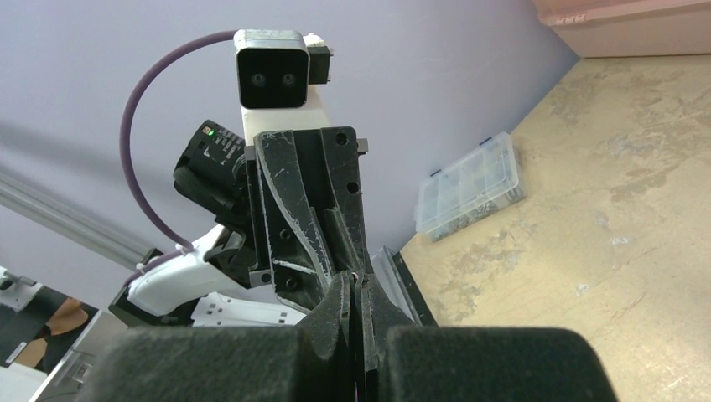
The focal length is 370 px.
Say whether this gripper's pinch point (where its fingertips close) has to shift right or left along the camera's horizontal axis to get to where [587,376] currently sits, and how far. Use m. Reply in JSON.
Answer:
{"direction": "right", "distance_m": 0.021}

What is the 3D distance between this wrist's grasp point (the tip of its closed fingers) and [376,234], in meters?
0.638

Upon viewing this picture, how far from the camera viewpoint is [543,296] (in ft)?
1.468

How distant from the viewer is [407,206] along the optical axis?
76.6 centimetres

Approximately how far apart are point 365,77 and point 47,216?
609 mm

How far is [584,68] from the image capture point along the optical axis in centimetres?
63.4

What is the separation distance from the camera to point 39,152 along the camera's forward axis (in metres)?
0.611

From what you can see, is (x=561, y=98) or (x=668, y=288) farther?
(x=561, y=98)

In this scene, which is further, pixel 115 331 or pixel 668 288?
pixel 115 331

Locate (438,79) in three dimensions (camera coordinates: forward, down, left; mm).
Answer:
(664, -230, -140)

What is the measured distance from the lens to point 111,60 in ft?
1.864

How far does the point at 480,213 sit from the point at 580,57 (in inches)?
14.70

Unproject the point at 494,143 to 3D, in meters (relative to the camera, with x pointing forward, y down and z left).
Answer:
(0.637, -0.109, -0.232)

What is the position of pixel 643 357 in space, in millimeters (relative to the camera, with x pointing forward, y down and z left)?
(334, 141, -261)

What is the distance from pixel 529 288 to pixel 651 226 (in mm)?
151

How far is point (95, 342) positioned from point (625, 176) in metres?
1.290

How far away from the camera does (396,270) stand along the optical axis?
721 millimetres

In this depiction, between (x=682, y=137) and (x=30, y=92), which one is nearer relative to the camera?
(x=682, y=137)

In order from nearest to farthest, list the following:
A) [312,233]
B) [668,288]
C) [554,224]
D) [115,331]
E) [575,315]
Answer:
[312,233], [668,288], [575,315], [554,224], [115,331]

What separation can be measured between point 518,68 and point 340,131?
22.96 inches

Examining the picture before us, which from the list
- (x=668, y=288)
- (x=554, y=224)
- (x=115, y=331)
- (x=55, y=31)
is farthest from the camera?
(x=115, y=331)

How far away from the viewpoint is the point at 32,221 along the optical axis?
0.665 m

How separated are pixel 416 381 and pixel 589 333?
0.439m

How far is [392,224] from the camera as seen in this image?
2.554 ft

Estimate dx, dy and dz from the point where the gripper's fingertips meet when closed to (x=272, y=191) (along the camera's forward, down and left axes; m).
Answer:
(0.053, -0.034, 0.047)

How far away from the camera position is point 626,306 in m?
0.368

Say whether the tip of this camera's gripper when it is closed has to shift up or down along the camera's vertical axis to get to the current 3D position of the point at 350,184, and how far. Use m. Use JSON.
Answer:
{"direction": "up", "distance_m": 0.039}
